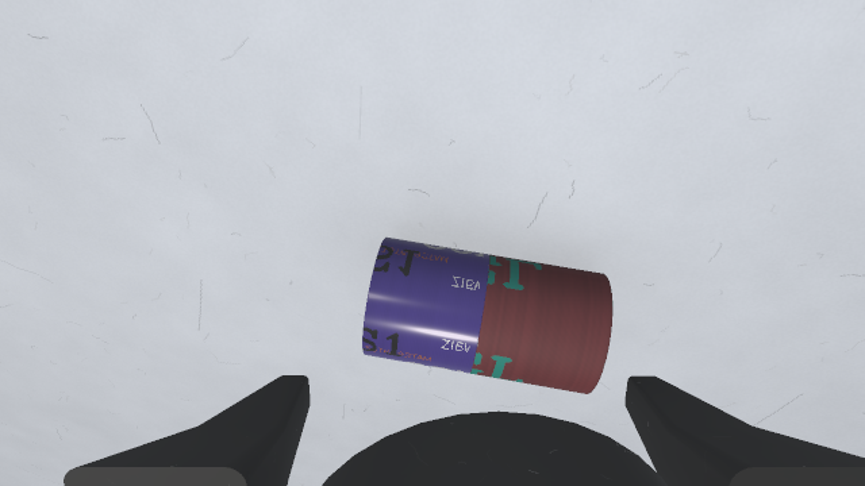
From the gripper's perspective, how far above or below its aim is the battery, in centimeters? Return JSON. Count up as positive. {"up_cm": 1.9}
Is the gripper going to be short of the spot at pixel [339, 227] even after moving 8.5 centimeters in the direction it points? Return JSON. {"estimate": false}
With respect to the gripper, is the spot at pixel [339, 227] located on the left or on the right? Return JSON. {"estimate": "left"}
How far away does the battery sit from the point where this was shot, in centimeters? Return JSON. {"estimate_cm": 14.0}
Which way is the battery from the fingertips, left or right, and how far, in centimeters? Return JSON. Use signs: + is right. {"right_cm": 0.5}
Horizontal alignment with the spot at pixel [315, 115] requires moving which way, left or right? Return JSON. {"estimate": "left"}
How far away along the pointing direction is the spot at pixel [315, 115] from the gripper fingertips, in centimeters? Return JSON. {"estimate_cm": 2.0}
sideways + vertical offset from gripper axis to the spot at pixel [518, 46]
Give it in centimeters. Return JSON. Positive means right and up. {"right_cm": 0.9, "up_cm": 8.2}
